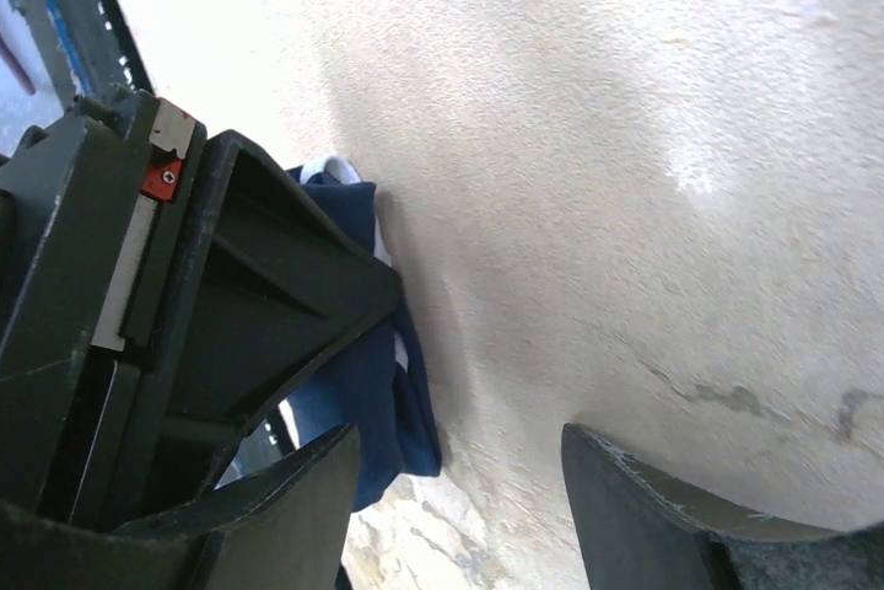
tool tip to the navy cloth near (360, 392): 0.036 meters
